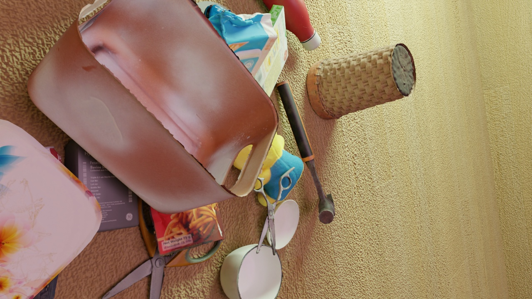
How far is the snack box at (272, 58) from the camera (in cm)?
75.4
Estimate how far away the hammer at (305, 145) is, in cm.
84.4
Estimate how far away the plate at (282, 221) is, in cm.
77.9
